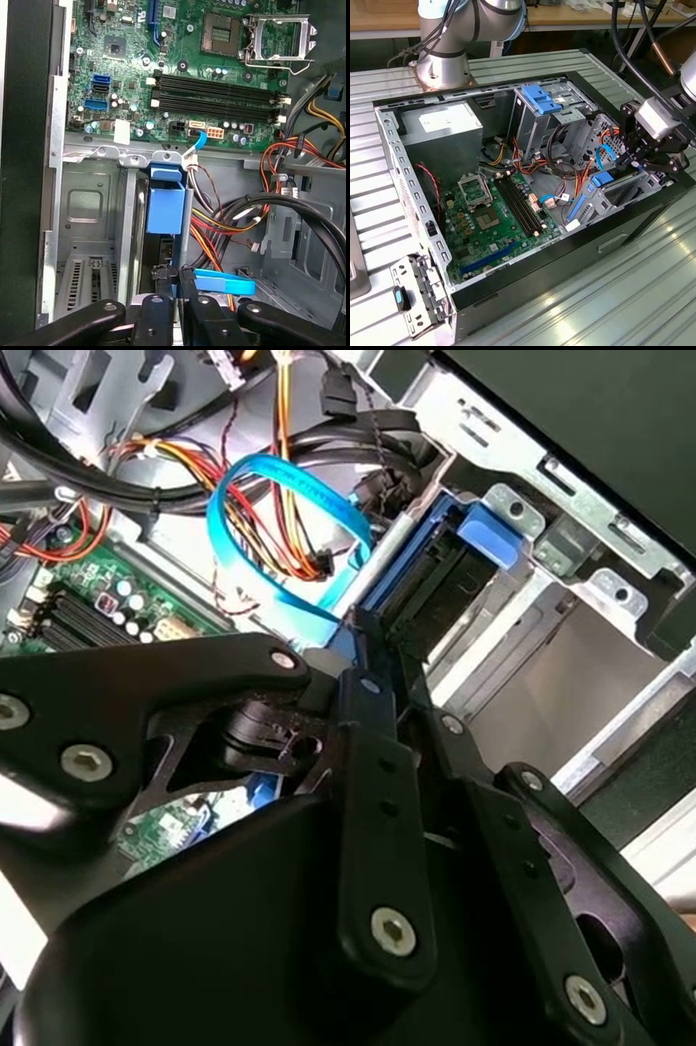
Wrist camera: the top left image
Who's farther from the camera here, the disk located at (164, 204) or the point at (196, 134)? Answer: The point at (196, 134).
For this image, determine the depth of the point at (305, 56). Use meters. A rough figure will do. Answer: 0.32 meters.
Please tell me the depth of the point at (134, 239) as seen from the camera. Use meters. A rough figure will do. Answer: 0.17 meters.
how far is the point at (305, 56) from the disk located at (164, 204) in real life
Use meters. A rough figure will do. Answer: 0.26 meters.
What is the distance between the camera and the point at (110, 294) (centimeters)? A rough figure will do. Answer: 23 centimeters.
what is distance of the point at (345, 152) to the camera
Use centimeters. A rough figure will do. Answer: 37 centimeters.
